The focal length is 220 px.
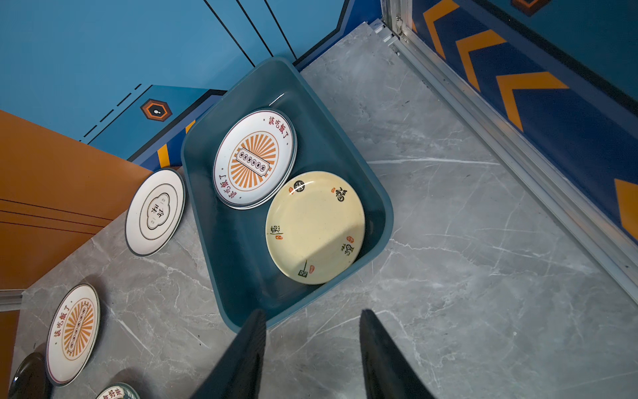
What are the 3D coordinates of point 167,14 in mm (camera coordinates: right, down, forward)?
(-204, -237, 315)

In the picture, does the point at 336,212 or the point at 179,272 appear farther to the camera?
the point at 179,272

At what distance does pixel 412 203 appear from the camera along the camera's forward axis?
299mm

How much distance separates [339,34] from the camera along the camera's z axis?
430mm

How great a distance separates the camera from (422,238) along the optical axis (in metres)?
0.28

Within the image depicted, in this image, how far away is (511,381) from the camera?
0.22 metres

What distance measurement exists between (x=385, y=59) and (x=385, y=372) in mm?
418

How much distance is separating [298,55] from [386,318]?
0.44 metres

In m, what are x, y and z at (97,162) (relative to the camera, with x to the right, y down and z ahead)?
(-0.428, -0.060, 0.445)

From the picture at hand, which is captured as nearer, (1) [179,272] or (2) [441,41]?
(2) [441,41]

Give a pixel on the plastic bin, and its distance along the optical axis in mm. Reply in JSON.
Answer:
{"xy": [241, 276], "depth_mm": 342}

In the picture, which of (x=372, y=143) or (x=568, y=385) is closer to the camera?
(x=568, y=385)

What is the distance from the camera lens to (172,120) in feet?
1.44

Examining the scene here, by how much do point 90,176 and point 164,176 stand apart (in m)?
0.14

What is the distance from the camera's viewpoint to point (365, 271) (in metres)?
0.30

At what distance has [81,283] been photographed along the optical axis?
0.51m

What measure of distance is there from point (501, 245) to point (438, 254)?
65mm

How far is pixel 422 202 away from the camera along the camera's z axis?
0.969 ft
